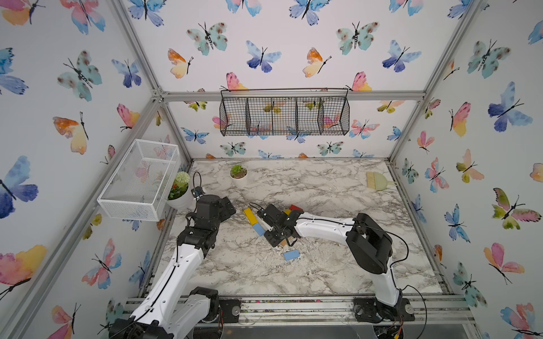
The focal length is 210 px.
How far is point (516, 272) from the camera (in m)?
0.602
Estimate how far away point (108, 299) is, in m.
0.700
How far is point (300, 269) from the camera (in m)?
0.851
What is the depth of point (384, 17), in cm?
74.8
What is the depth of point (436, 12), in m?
0.748
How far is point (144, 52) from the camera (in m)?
0.823
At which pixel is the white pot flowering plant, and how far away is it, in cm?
(180, 195), 95.9 cm
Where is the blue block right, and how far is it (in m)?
(293, 254), 0.880 m
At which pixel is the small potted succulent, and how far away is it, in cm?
(238, 173), 105.6 cm
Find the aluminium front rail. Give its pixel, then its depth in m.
(457, 309), 0.768 m
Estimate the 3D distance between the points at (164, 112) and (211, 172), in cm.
36.4
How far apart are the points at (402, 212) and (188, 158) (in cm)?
116.8
